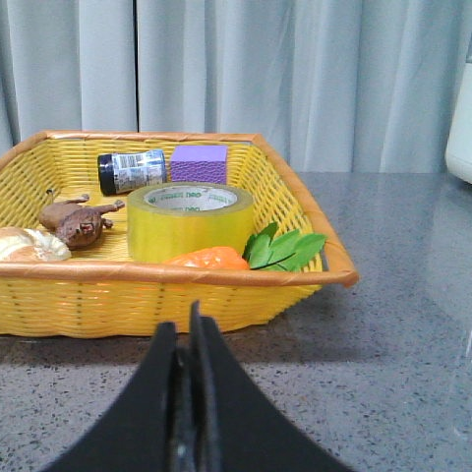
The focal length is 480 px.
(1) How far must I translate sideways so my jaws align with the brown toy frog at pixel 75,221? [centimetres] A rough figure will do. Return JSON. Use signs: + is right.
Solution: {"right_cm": -10}
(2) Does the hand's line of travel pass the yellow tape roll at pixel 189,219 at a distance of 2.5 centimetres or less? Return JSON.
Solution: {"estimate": false}
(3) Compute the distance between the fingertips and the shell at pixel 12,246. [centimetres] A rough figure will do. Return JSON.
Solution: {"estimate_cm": 23}
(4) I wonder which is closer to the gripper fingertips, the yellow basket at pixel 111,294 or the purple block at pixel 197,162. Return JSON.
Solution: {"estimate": "yellow basket"}
